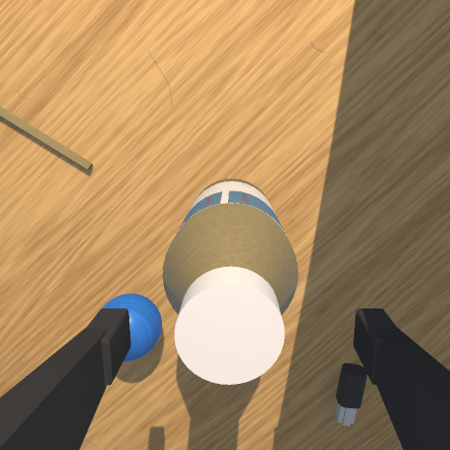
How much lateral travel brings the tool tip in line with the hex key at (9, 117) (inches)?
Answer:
5.4 inches to the left, approximately.
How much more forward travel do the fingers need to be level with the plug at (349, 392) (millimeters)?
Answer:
That'd be 115 millimeters.
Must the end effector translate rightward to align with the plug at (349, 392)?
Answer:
yes
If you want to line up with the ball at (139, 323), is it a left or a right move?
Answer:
Confirmed: left.
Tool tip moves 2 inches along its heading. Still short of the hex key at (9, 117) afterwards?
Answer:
yes
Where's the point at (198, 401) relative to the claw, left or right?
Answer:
Easy: left.
